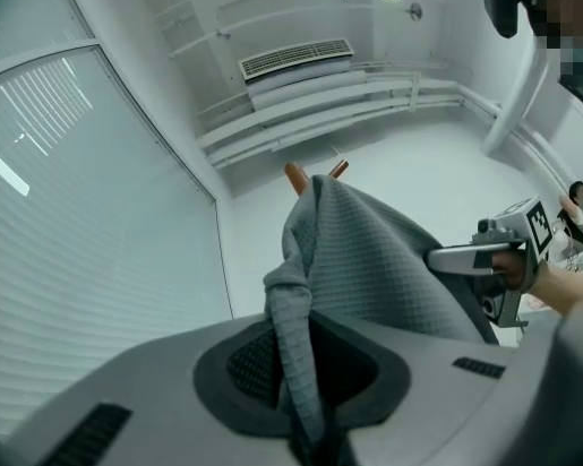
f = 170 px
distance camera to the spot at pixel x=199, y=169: 96.6 centimetres
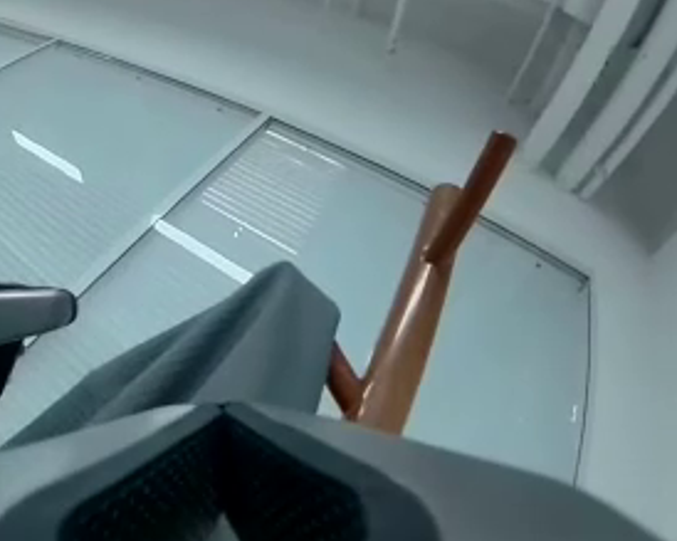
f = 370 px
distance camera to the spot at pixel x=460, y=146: 120.1 centimetres
